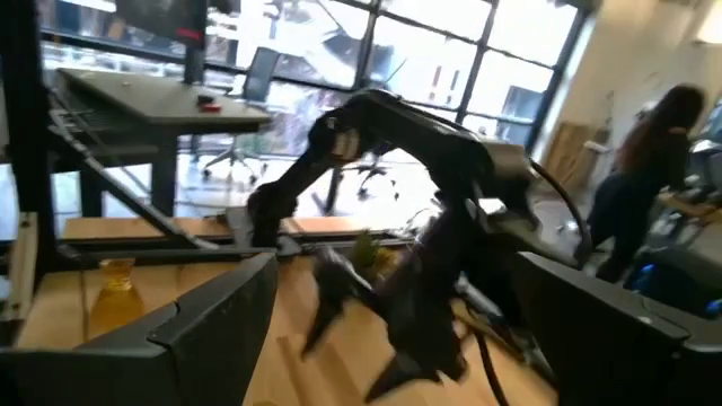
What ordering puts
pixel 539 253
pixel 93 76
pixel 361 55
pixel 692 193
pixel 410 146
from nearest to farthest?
pixel 539 253, pixel 410 146, pixel 93 76, pixel 692 193, pixel 361 55

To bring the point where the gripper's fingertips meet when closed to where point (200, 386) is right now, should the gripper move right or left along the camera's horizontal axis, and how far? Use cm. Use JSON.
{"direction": "left", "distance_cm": 4.1}

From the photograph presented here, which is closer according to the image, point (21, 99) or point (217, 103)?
point (21, 99)

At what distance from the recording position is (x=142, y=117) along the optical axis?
1.007m

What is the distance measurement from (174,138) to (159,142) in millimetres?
44

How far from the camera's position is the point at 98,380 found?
0.043 meters

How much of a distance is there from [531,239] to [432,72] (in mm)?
4529

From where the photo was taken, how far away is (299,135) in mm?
3955

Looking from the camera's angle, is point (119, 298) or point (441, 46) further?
point (441, 46)

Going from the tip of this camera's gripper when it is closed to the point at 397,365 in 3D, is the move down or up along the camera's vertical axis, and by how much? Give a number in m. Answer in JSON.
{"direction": "down", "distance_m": 0.146}

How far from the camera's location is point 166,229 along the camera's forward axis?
0.640 metres

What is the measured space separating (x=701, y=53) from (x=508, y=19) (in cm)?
250.2

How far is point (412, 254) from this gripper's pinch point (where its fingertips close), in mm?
240

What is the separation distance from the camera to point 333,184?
316.0 centimetres

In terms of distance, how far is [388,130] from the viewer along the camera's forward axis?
1.321 ft

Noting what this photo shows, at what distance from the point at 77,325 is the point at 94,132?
0.631 m

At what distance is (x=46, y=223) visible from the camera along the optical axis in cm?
55.4

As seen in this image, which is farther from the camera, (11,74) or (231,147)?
(231,147)

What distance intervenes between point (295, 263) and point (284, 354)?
0.253 m

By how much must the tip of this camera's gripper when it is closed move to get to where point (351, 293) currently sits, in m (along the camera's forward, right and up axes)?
(0.220, -0.025, -0.064)

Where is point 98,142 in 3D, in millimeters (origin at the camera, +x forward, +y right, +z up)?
(930, -691, 153)

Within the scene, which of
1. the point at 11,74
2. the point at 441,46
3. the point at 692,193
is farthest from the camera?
the point at 441,46

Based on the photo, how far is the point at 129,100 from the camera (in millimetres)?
1082

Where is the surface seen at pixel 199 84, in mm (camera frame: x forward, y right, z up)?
(1524, -706, 496)

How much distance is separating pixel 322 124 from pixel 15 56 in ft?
1.281

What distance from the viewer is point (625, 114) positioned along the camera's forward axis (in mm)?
5208

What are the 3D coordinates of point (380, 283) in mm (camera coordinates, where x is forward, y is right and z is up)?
(353, 13, -78)
